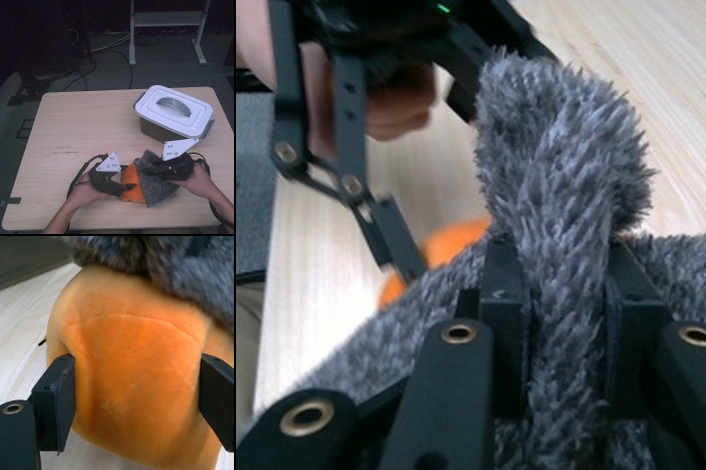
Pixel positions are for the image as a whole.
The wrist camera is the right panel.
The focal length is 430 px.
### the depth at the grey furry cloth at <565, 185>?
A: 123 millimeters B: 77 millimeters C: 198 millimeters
B: 77 millimeters

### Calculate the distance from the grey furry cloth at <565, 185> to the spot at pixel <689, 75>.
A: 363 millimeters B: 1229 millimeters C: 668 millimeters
A: 363 millimeters

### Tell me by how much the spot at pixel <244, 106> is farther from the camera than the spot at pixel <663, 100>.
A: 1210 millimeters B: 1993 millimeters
A: 1210 millimeters

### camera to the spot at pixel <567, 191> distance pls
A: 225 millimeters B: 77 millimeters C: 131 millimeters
B: 77 millimeters

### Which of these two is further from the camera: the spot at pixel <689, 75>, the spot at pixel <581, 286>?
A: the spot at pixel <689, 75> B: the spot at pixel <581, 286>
A: the spot at pixel <689, 75>

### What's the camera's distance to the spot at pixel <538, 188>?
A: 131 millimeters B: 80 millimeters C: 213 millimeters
B: 80 millimeters

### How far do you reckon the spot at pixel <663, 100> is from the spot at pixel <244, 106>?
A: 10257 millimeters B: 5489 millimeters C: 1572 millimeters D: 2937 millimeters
C: 1572 millimeters

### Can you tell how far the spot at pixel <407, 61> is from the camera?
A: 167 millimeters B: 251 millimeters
A: 167 millimeters

